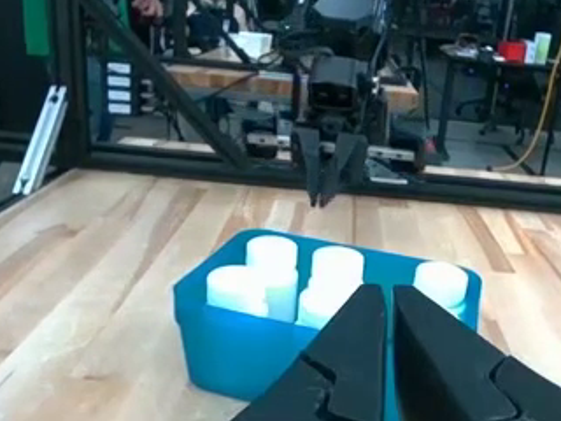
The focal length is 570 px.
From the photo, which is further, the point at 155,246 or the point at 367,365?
the point at 155,246

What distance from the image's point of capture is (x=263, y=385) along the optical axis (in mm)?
347

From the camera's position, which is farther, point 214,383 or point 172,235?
point 172,235

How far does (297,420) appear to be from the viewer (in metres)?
0.060

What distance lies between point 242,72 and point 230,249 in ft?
4.583

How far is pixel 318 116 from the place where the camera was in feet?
1.808

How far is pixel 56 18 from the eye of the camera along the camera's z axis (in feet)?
2.376

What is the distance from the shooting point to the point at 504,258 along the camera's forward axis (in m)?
0.582

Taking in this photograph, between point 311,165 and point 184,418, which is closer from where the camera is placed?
point 184,418

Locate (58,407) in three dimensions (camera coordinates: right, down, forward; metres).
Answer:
(-0.130, 0.117, 0.351)

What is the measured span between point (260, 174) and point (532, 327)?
16.71 inches

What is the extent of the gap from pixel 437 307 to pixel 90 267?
480mm

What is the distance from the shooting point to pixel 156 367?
0.393m

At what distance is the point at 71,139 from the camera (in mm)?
780

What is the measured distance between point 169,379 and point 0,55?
2.922 meters

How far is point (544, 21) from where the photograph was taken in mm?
3860

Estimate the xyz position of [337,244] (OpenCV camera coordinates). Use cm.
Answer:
(4.2, 2.5, 41.1)
